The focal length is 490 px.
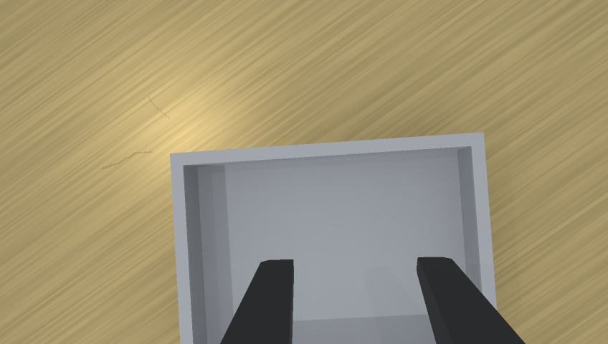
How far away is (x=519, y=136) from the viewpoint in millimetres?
181

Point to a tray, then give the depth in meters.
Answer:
[330,232], 0.181 meters

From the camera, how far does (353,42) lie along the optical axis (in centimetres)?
18.5

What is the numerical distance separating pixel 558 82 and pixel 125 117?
162 mm

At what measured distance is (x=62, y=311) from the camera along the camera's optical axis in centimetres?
18.8

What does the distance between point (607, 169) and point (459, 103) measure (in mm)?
58

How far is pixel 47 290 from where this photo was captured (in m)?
0.189

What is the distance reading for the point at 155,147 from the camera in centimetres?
18.8

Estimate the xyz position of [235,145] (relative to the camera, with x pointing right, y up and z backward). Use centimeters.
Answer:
(-2.6, 1.0, -18.6)

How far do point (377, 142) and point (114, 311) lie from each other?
0.117 metres

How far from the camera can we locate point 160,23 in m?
0.189

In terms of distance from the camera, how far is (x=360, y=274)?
180 millimetres

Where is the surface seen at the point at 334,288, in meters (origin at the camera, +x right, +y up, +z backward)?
(0.011, -0.043, -0.180)

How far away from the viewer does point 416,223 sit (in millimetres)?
179
